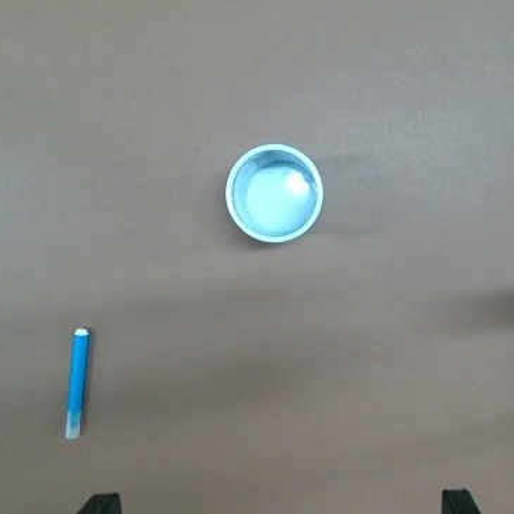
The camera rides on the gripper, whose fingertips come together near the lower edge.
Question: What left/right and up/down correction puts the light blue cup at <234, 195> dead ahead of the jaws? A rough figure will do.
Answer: 7 cm to the left, then 12 cm up

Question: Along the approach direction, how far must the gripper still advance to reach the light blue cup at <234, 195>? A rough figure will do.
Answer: 38 cm

